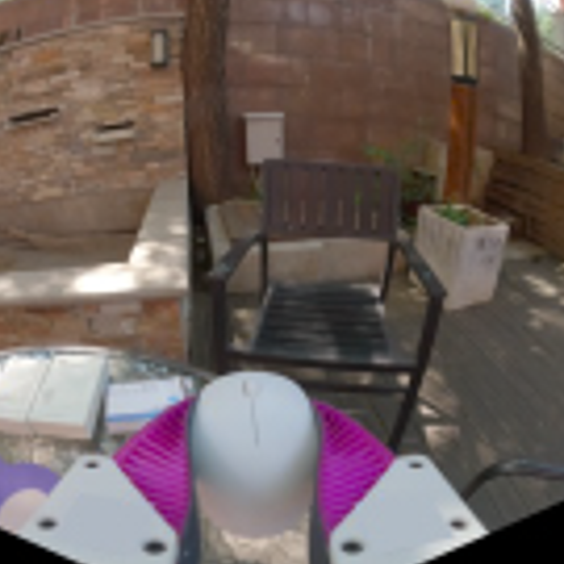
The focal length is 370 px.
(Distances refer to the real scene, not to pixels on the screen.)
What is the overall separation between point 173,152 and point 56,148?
1.019 metres

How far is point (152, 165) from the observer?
273.4 centimetres

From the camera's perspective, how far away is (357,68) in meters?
2.974

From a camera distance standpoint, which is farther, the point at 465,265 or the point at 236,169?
the point at 236,169

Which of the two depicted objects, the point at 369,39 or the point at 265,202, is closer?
the point at 265,202

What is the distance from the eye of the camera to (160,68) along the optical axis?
239.1 cm

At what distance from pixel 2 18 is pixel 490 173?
5437 millimetres

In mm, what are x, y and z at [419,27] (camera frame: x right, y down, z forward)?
(1496, -2590, 2876)

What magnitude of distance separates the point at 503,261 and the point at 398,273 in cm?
114.5

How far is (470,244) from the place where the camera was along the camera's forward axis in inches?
73.07

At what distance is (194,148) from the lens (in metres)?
2.707

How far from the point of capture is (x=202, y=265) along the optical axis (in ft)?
8.264

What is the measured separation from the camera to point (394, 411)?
1393 mm

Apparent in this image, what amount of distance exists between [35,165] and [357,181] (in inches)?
106.59

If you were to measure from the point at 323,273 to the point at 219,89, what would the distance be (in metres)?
1.629

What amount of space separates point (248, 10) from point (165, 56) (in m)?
0.922

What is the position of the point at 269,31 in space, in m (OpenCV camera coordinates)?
(-0.064, -2.191, 2.659)

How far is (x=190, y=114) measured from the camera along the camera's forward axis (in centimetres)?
258.4

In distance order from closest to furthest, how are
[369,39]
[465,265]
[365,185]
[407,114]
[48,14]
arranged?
[365,185]
[465,265]
[48,14]
[369,39]
[407,114]

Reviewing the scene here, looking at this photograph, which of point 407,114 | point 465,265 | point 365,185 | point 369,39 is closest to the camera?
point 365,185

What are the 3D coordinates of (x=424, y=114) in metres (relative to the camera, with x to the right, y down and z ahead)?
(1.509, -1.706, 3.309)

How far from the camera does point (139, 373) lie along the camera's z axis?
1.461ft

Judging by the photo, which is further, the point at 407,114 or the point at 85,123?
the point at 407,114
